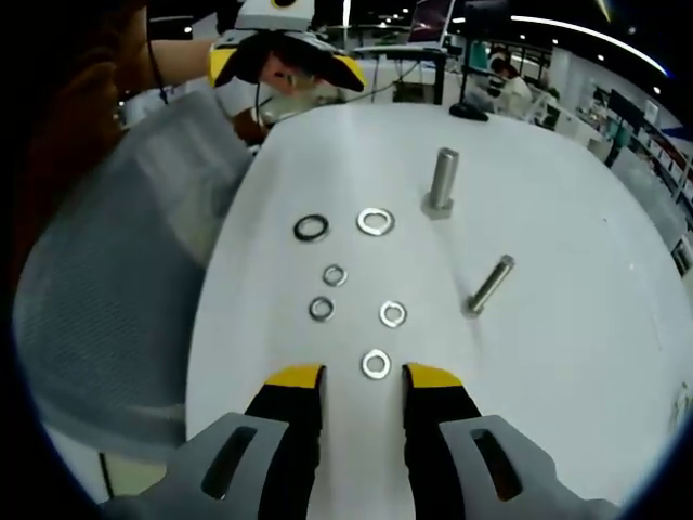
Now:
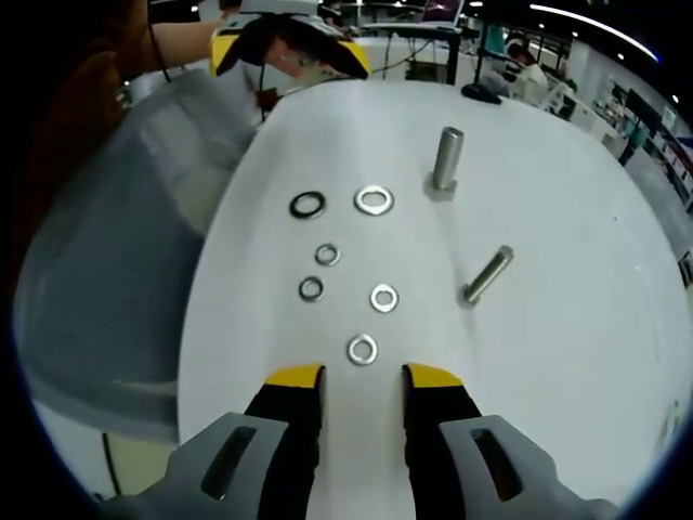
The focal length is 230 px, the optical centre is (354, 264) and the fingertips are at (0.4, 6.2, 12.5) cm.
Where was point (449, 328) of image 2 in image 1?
[456, 338]
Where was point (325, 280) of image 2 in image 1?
[334, 299]
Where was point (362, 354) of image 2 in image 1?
[375, 368]
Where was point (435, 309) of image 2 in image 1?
[442, 321]
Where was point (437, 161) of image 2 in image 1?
[434, 182]
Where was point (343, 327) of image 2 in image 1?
[355, 344]
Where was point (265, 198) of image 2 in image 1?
[268, 222]
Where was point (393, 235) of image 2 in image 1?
[396, 254]
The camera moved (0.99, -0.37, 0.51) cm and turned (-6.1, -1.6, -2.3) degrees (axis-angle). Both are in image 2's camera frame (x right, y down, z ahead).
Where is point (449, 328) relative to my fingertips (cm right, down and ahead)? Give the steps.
In image 1: (456, 338)
Lens distortion: too large to triangulate
Depth ≈ 13.7 cm
Right of the camera ≈ 6.2 cm
Down from the camera ≈ 4.2 cm
From the fingertips = (right, down, depth) − fingertips = (6.2, 4.2, 13.7) − (0.4, 6.2, 12.5) = (5.8, -2.0, 1.2) cm
Between the fingers? no
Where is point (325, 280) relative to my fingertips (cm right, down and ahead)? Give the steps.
In image 1: (334, 299)
Lens distortion: small
Without the rotation = (334, 299) rotated by (6.1, 1.6, 2.3) degrees = (340, 274)
Parallax in x = 340 − 325 = 15 px
Pixels from centre = 340 − 354 = -14 px
Depth = (focal length × move right − pixels from centre × move ahead) / parallax = (230 × 0.99 − (-14) × 0.51) / 15 = (227.7 − (-7.14)) / 15 = 234.84 / 15 = 15.7 cm
Right of the camera = (x − centre x) × depth / focal length = (325 − 354) × 15.7 / 230 = -2.0 cm
Down from the camera = (y − centre y) × depth / focal length = (280 − 264) × 15.7 / 230 = 1.1 cm
From the fingertips = (right, down, depth) − fingertips = (-2.0, 1.1, 15.7) − (0.4, 6.2, 12.5) = (-2.4, -5.1, 3.2) cm
Between the fingers? no
